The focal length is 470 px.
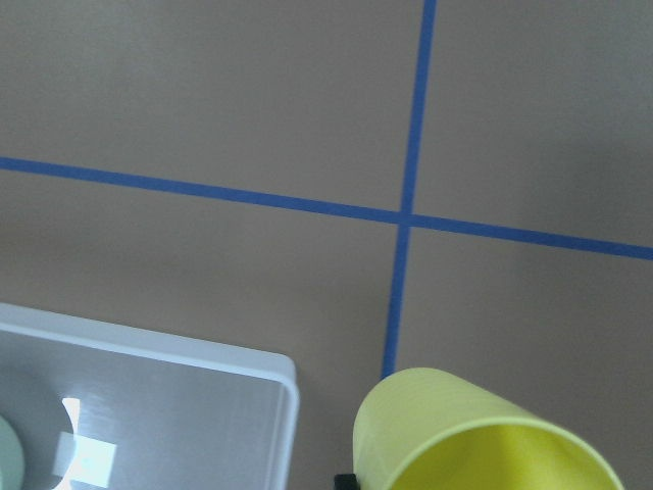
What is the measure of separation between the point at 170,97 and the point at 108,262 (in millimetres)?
141

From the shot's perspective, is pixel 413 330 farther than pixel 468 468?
Yes

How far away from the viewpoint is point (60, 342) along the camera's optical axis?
14.72 inches

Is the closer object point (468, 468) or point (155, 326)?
point (468, 468)

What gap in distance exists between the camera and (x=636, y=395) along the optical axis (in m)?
0.367

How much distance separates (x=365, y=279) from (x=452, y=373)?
0.099m

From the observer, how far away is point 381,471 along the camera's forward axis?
155 mm

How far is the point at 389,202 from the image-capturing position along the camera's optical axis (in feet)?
1.228

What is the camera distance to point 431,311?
14.63 inches

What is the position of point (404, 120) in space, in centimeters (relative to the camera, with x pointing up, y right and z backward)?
(10.0, 6.1, -37.6)

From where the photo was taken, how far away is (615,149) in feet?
1.223

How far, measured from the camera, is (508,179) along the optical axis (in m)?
0.373

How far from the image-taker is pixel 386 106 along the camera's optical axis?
1.234ft

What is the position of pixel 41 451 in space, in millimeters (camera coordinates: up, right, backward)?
(-160, -225, -371)

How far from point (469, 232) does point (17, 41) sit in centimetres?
39.4

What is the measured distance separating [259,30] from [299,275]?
7.80 inches

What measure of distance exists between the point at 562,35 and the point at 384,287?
0.245 metres

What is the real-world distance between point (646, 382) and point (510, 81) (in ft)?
0.846

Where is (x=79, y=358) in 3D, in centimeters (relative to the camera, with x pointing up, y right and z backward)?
(-8.7, -19.5, -37.3)

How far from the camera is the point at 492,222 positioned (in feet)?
1.223

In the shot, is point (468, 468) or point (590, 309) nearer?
point (468, 468)
